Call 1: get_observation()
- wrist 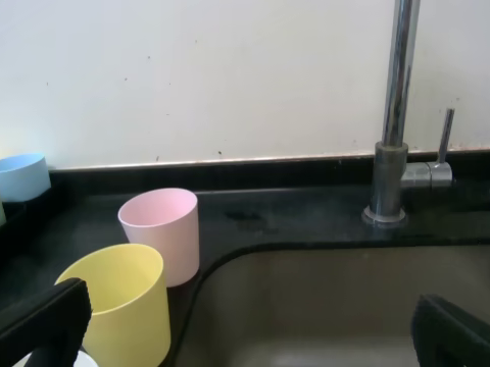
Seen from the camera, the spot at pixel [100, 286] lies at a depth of 10 inches.
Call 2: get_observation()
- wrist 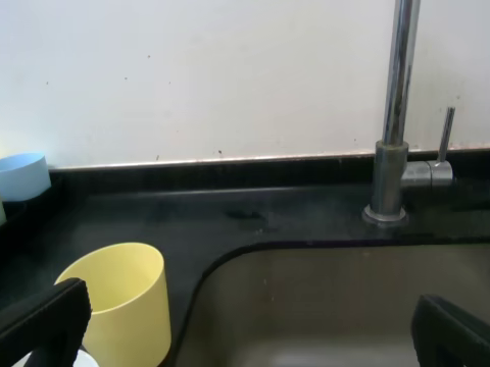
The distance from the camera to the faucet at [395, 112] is 14 inches.
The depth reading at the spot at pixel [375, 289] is 14 inches.
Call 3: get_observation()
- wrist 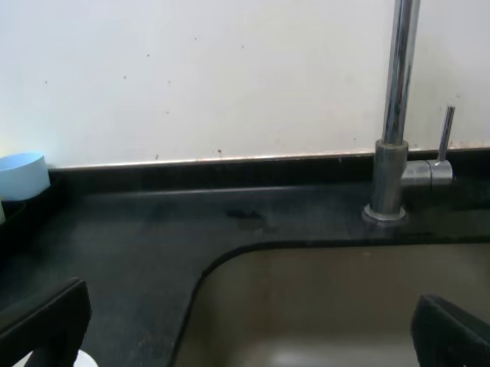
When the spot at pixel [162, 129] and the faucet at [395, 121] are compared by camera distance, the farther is the spot at pixel [162, 129].
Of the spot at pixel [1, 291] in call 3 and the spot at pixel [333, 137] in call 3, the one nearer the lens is the spot at pixel [1, 291] in call 3.
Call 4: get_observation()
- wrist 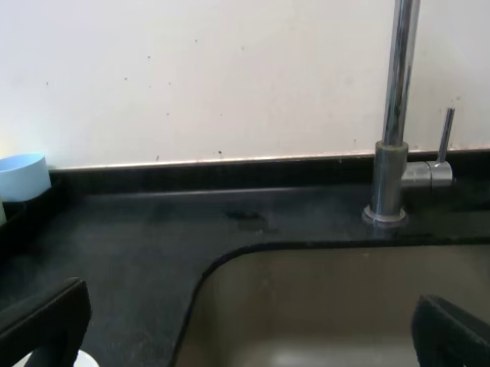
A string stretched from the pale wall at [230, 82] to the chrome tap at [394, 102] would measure 9 inches.
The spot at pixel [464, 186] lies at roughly 18 inches from the camera.
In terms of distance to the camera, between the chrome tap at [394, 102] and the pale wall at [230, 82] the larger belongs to the pale wall.
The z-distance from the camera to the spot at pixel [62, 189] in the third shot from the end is 20 inches.
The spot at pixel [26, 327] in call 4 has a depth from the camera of 3 inches.
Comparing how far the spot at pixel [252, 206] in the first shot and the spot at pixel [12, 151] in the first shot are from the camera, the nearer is the spot at pixel [252, 206] in the first shot.
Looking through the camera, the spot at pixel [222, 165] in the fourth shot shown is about 20 inches away.
